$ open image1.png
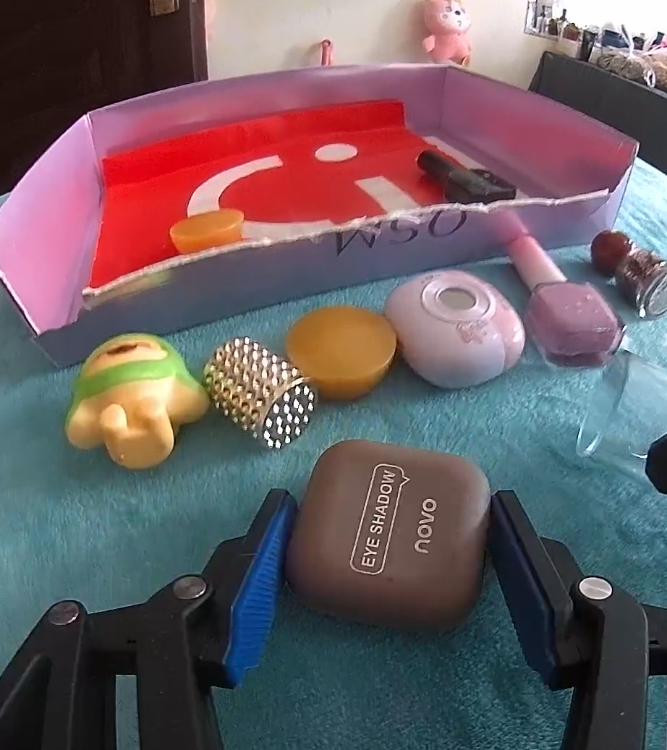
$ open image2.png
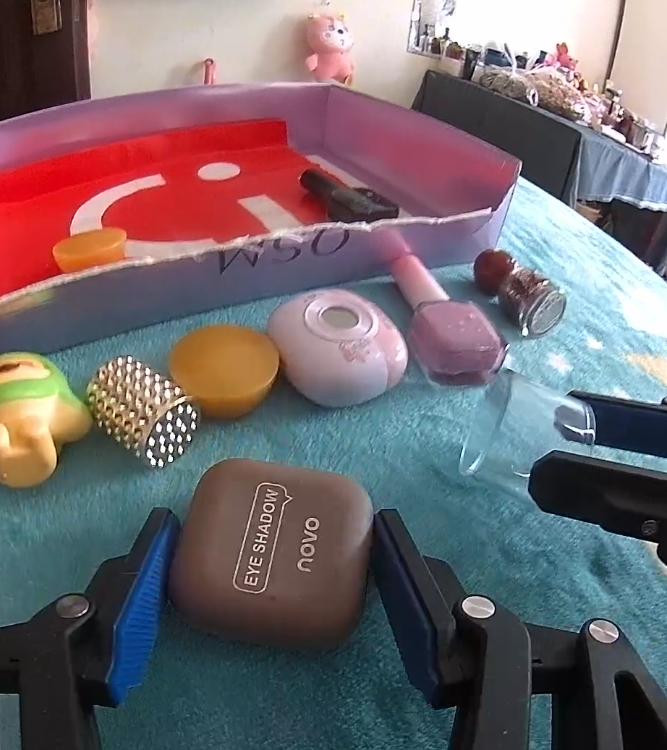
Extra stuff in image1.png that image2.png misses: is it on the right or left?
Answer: left
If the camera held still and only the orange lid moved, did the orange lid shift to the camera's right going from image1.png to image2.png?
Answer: no
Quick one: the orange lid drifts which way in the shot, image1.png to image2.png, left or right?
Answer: left
